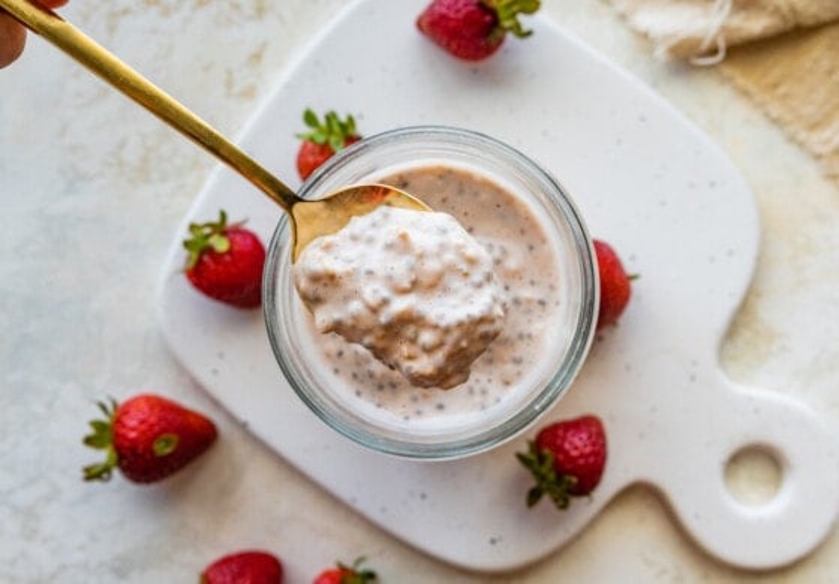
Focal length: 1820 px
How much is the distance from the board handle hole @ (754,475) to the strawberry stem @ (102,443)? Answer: 19.2 cm
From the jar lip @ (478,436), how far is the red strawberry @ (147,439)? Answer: 9.9 cm
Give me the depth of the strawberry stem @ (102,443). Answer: 52.9 cm
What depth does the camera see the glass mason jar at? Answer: 49.6 cm
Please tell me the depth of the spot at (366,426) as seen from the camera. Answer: 49.8 cm
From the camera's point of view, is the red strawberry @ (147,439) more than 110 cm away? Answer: no
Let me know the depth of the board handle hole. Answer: 53.7 cm
